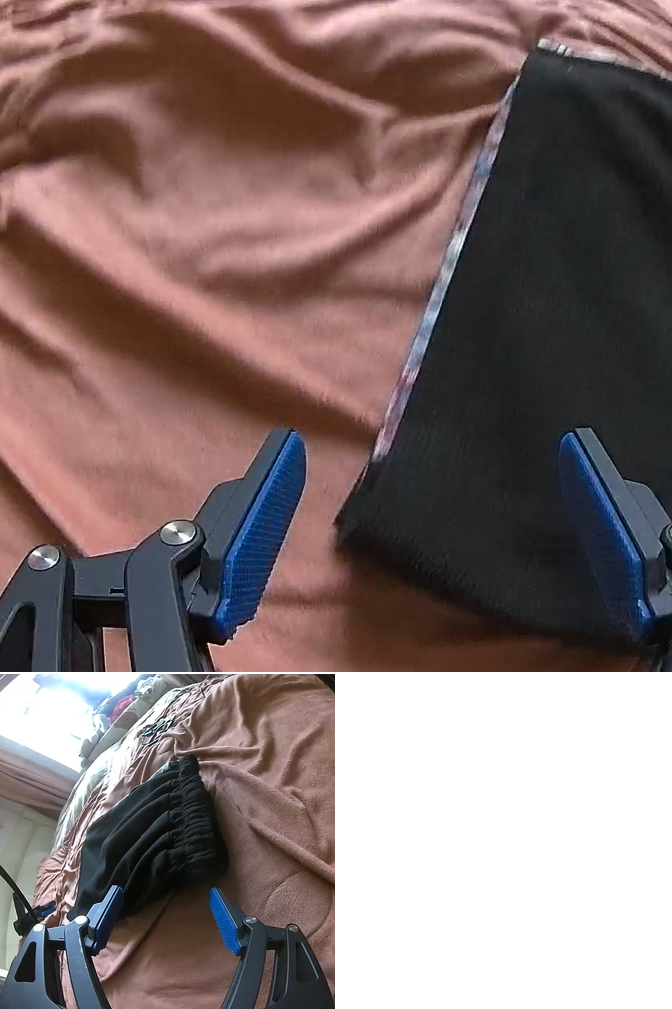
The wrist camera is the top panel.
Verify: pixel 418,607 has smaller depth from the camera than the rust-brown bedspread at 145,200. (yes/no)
Yes
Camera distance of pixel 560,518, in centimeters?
15.9 centimeters
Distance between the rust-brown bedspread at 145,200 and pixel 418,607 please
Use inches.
8.8 inches
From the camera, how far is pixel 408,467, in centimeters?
17.1 centimeters
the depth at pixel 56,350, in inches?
8.1 inches
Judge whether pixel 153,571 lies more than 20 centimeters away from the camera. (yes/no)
No
